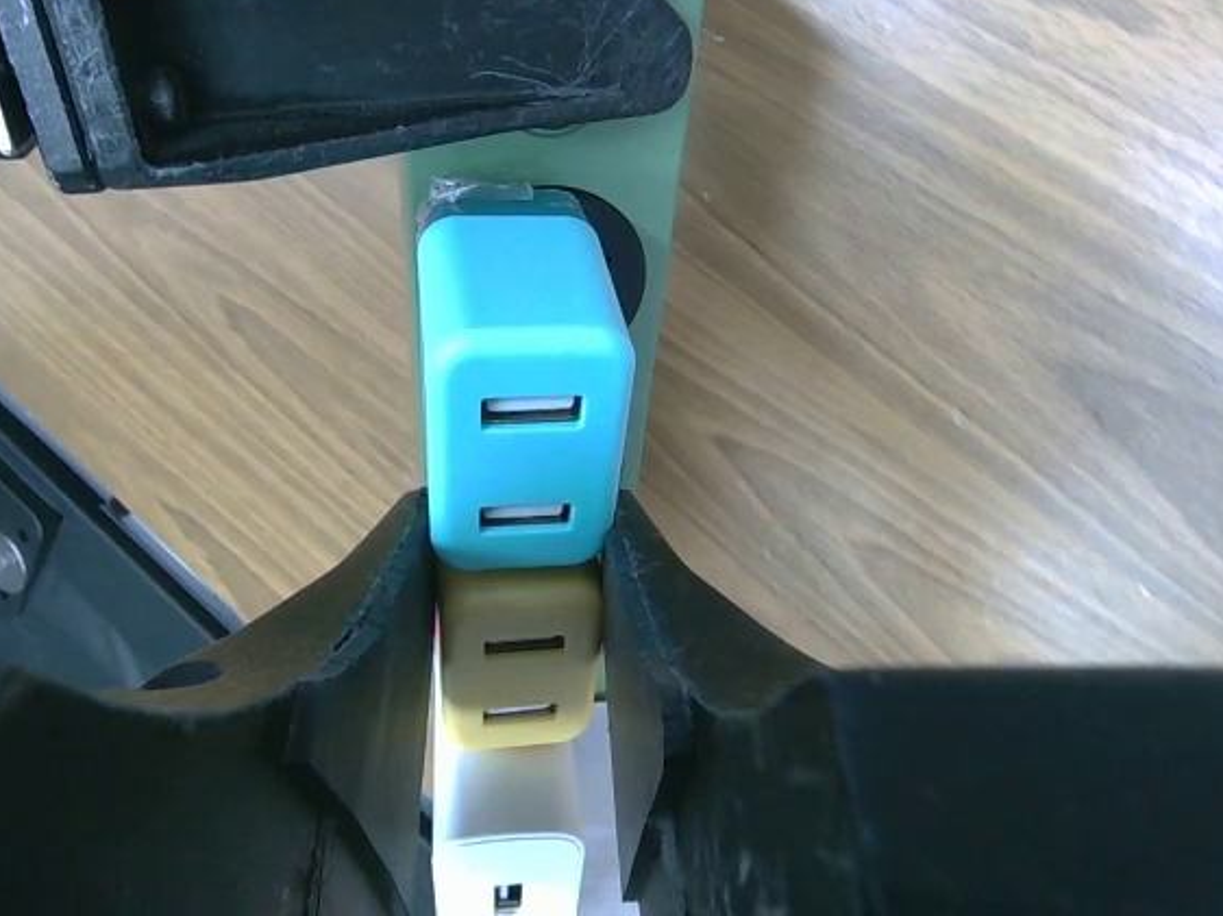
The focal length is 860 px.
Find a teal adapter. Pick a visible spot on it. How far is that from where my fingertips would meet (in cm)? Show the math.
Where the fingertips would meet: at (524, 511), depth ≈ 14.9 cm
Teal adapter: at (523, 333), depth ≈ 10.4 cm
Ahead = object depth - fingertip depth = 10.4 - 14.9 = -4.5 cm
Right of the fingertips ≈ 0.1 cm
Down from the fingertips ≈ -2.7 cm
Total distance = √(ahead² + right² + down²) = √((-4.5)² + 0.1² + (-2.7)²) = 5.2 cm
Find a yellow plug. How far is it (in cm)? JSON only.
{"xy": [519, 632], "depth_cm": 12.8}
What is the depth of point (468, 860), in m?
0.14
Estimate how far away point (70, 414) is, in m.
0.34
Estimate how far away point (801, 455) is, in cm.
22.1
